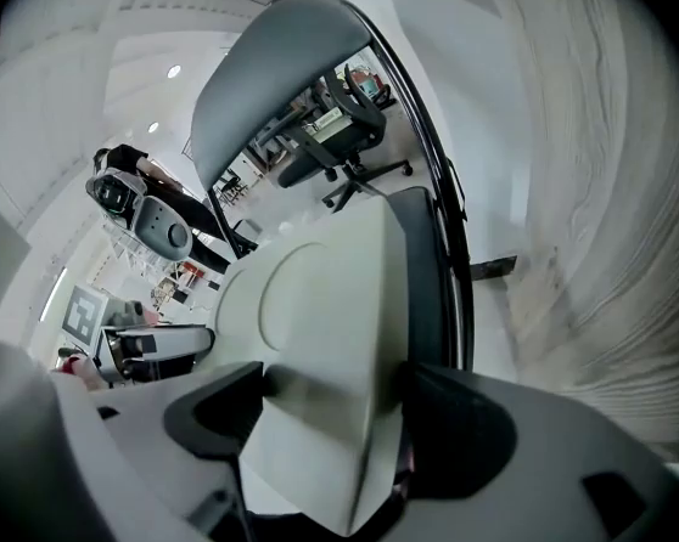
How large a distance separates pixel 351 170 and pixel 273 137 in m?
0.485

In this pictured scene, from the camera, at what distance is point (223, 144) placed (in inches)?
10.59

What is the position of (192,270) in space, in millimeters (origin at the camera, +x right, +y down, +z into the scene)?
(-2562, -18, 2687)

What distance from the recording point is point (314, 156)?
2.211ft

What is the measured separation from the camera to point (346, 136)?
66.4 cm

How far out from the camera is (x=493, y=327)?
1.527ft

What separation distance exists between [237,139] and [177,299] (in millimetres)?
3864

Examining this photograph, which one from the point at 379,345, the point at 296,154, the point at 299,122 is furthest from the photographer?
the point at 296,154

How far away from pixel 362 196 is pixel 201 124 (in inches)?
37.17

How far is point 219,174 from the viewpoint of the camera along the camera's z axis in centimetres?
31.9

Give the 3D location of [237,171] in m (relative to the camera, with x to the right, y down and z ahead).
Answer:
(-2.060, -2.045, 3.198)

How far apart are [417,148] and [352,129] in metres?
0.618

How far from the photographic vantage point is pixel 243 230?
6.088ft

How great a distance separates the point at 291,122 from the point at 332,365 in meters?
0.803

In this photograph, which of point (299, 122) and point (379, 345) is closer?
point (379, 345)

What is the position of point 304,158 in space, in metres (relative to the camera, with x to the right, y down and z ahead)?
(-0.147, -0.490, 0.719)

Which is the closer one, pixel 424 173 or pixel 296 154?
pixel 296 154

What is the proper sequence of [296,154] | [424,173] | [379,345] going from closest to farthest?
1. [379,345]
2. [296,154]
3. [424,173]

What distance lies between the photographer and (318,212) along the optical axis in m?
1.406

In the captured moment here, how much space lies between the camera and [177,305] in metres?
2.852

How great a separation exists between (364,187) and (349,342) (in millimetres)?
959

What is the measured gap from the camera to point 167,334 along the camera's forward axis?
5.30 inches

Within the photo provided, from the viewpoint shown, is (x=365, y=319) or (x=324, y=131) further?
(x=324, y=131)
